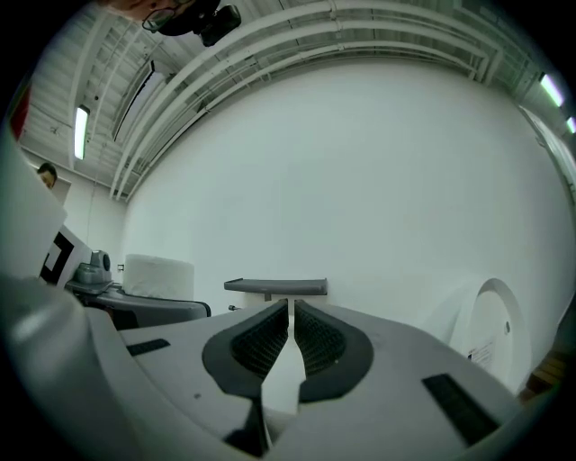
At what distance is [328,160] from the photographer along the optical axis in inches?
17.16

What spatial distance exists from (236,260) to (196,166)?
780 mm

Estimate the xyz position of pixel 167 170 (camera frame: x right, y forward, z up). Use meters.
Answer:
(-1.268, 1.067, 0.624)

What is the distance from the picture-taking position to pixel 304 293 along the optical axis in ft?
0.976

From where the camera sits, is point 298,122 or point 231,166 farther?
point 231,166

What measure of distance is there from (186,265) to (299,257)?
582 millimetres

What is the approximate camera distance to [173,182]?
2.974 ft

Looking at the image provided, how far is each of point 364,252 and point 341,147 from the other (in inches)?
14.77

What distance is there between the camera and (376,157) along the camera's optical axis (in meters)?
0.379

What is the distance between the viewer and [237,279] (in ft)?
1.436

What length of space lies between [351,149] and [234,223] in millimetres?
526

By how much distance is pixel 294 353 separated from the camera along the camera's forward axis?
34.2 centimetres

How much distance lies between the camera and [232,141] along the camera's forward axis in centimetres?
69.1

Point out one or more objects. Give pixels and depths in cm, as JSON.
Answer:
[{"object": "black holder", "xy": [276, 287], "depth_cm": 31.7}]

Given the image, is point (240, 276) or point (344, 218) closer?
point (344, 218)

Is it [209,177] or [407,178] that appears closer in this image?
[407,178]

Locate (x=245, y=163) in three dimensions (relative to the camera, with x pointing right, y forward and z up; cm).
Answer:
(-21.0, 59.0, 31.8)

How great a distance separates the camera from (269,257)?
0.437 meters
